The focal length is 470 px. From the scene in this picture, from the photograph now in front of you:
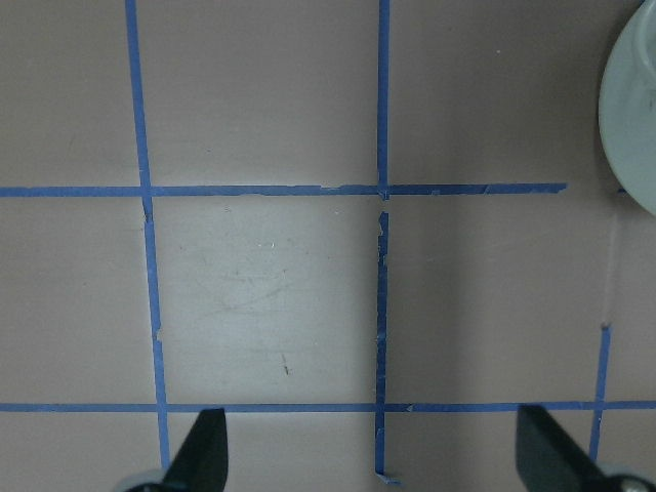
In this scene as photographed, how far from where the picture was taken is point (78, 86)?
1.507 ft

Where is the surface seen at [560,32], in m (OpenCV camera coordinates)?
(0.215, -0.202, 0.448)

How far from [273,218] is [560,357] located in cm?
34.1

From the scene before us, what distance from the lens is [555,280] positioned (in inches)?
19.46

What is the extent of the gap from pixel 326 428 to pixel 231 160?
309mm

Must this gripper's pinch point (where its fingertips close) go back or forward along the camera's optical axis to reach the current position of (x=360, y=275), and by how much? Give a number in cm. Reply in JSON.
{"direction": "forward", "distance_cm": 33.4}

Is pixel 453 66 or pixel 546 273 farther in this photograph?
pixel 546 273

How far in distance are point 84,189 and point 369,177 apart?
0.288 m

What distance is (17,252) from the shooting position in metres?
0.491

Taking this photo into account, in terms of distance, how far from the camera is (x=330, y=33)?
0.449 meters

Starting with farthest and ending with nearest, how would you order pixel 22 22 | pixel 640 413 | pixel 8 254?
pixel 640 413 → pixel 8 254 → pixel 22 22

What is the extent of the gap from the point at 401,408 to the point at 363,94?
0.335 metres

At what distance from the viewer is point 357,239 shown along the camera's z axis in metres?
0.487

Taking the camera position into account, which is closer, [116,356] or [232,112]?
[232,112]

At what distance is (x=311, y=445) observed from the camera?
0.532 metres

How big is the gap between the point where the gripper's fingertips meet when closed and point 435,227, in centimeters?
34.5

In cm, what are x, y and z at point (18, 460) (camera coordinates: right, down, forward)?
(-35.8, 24.6, 53.7)

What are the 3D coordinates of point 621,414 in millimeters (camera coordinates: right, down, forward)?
(321, 188, 523)

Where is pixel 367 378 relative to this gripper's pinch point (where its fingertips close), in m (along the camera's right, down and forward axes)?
(0.026, 0.087, 0.356)

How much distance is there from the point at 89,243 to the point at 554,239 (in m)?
0.478

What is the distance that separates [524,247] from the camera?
0.488 meters

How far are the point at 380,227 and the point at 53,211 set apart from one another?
0.334m

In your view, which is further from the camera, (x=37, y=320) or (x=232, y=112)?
(x=37, y=320)

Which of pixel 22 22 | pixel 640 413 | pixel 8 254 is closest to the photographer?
pixel 22 22

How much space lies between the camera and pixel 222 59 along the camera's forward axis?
0.454 m

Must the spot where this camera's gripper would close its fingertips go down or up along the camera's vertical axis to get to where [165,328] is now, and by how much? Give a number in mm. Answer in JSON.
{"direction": "down", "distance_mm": 31}

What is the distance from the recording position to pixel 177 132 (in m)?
0.468
